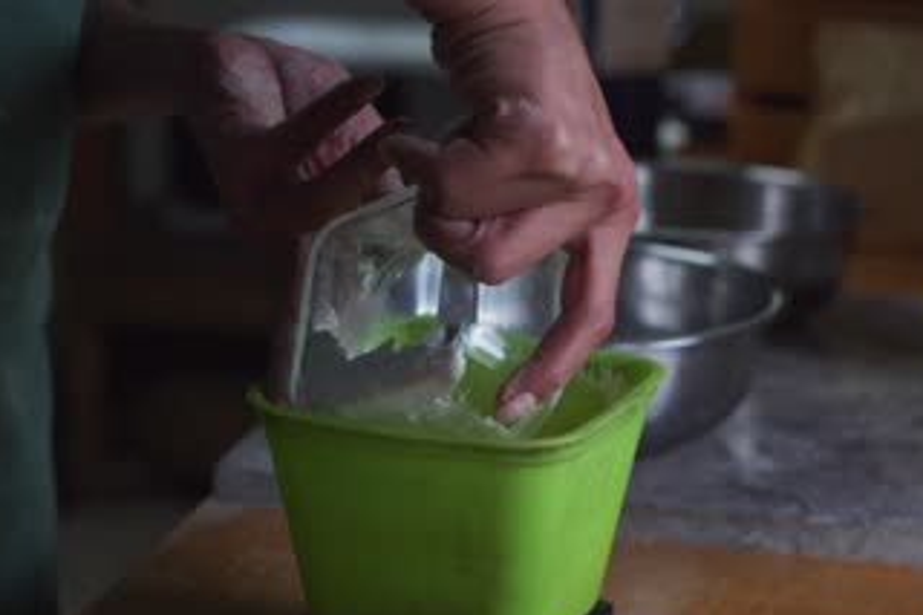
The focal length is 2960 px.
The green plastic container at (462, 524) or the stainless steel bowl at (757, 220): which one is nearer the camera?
green plastic container
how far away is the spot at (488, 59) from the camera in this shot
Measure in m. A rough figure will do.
1.2
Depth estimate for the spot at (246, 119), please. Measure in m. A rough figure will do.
1.4
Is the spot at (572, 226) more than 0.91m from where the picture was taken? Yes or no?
yes
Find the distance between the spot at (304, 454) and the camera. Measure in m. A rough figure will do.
1.3
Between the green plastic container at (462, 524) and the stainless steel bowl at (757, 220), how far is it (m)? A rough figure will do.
0.9
